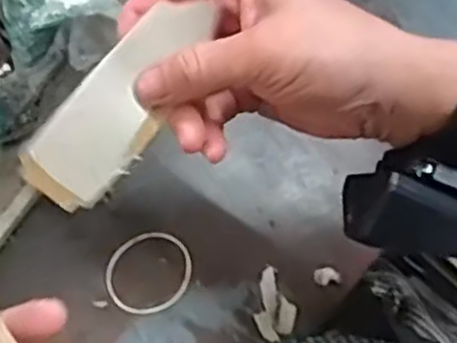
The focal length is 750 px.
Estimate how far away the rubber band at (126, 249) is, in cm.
44.6
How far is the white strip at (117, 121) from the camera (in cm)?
31.9
